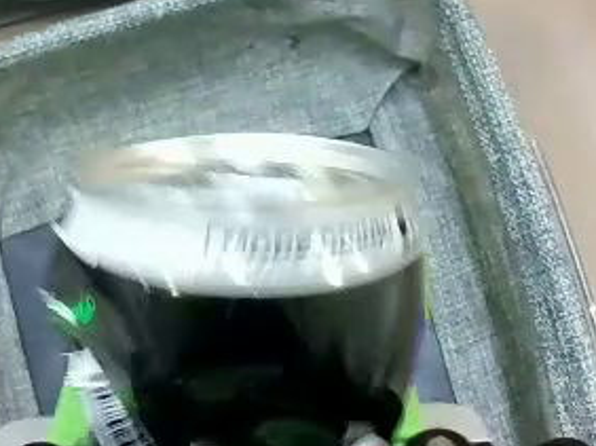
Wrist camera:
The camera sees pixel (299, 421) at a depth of 10.9cm.
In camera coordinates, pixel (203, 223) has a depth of 10.8cm.
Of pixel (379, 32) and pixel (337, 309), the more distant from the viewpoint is pixel (379, 32).
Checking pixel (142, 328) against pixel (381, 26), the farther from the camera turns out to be pixel (381, 26).
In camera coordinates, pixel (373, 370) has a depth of 11.1cm.
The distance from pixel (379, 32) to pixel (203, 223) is 18.6cm.
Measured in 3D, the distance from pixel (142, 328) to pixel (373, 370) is 3.4cm.
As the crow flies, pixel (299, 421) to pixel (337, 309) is 1.8cm.
